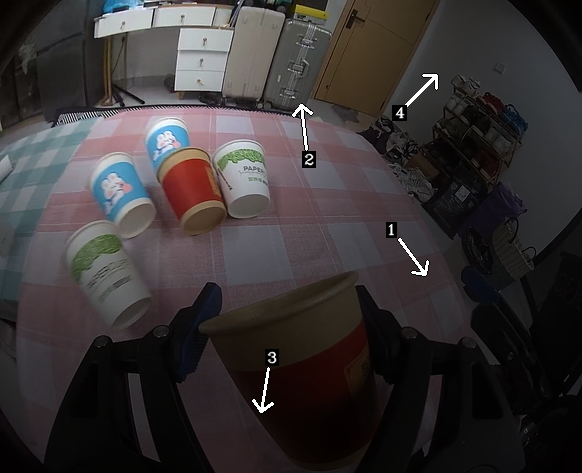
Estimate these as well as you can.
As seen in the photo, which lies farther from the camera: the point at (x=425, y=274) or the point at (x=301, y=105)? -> the point at (x=301, y=105)
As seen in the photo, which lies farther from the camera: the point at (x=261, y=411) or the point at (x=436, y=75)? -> the point at (x=436, y=75)
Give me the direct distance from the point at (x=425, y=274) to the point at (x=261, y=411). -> 45.6 centimeters
